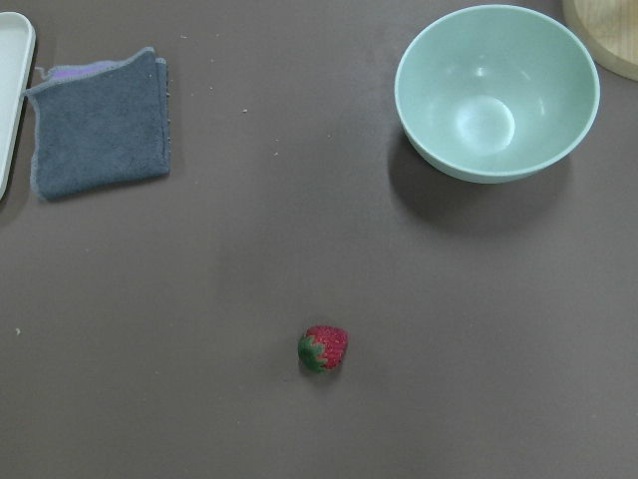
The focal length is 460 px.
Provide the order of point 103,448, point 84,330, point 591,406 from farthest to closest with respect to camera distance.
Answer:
point 84,330, point 103,448, point 591,406

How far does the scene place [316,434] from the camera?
0.321 metres

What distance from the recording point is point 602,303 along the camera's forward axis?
31.7 centimetres

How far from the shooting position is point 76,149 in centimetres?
40.5

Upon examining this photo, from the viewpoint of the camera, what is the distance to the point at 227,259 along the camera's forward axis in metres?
0.366

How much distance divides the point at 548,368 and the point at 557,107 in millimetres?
183

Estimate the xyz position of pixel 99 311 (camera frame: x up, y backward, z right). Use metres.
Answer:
(-0.059, -0.370, -0.178)

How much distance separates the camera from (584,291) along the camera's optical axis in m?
0.321

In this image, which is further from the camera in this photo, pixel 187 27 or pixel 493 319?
pixel 187 27

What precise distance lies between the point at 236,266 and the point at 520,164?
22.4 cm

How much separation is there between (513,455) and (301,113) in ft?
0.987

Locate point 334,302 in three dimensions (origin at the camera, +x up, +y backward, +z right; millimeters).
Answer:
(-48, -344, 11)

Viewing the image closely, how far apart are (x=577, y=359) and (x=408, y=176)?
6.91 inches

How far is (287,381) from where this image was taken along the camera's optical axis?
333mm

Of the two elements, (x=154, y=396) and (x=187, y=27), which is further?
(x=187, y=27)

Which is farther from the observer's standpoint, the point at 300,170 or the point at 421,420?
the point at 300,170

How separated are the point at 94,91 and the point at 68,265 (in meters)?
0.161

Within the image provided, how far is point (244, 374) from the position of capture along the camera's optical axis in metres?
0.339

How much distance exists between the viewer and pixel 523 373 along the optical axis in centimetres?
31.2

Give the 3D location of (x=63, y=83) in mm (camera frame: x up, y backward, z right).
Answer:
(143, -426, -238)

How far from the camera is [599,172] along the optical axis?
34.2cm

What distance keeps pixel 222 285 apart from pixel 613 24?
37.1 cm

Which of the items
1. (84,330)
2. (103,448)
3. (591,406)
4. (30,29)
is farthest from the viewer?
(30,29)
